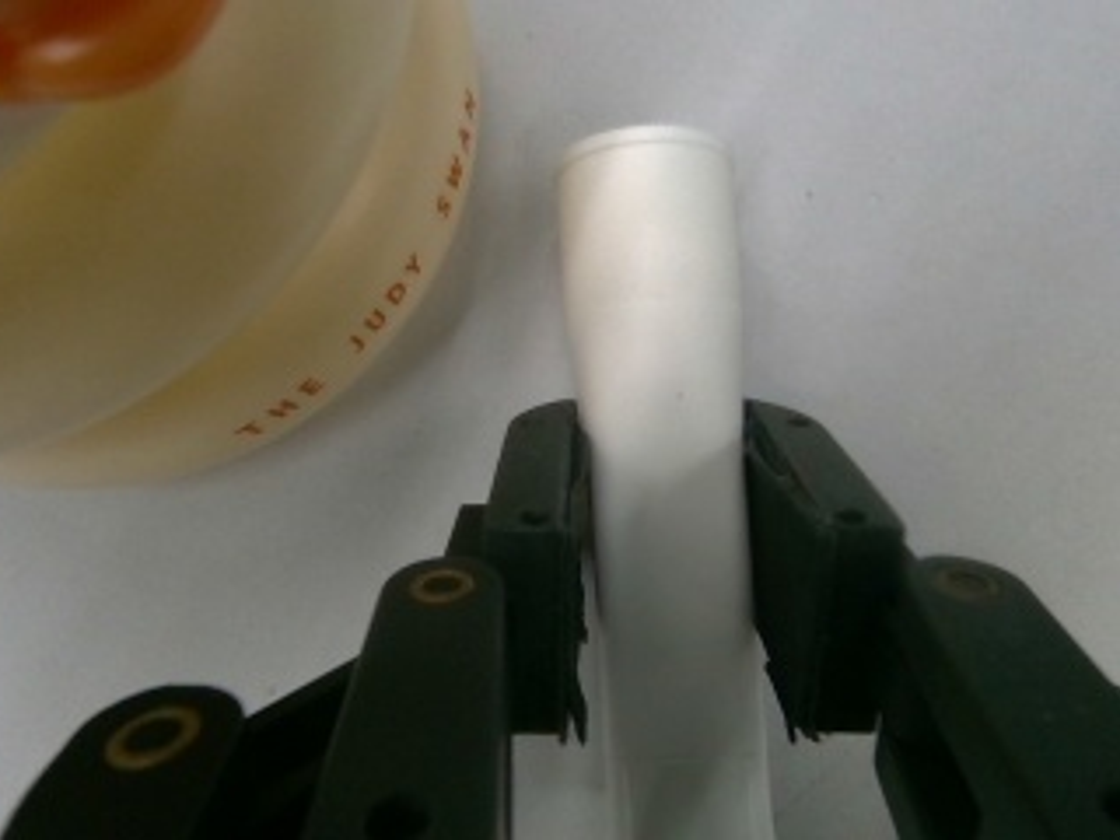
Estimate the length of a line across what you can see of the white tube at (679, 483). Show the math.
Physical span ~ 1.5 cm
Endpoints: (595, 489), (739, 480)
Apparent span = sqrt((739 - 595)**2 + (489 - 480)**2) = 144 px
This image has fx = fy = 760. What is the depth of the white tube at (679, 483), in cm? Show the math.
Depth = focal length * physical span / apparent span = 760 * 1.5 / 144 = 7.9 cm
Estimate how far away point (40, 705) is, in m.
0.11
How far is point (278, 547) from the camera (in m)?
0.11
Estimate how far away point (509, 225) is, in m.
0.12
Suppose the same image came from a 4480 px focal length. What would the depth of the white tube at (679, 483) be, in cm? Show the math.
Depth = focal length * physical span / apparent span = 4480 * 1.5 / 144 = 46.7 cm
